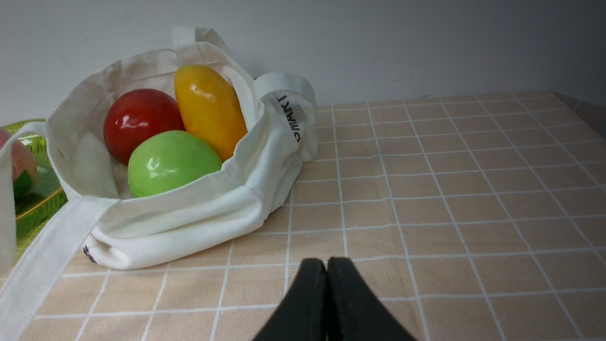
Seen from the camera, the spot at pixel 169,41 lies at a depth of 52 cm.
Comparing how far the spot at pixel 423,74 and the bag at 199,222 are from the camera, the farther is the spot at pixel 423,74.
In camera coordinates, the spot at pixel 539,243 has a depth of 33 cm.
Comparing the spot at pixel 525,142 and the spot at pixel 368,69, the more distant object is the spot at pixel 368,69.
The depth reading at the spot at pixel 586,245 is 33 cm.
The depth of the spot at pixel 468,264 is 31 cm.
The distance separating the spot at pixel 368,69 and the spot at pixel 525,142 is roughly 20 cm.
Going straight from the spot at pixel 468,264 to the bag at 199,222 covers 20 cm.
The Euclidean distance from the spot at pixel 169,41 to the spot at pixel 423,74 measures 32 cm.
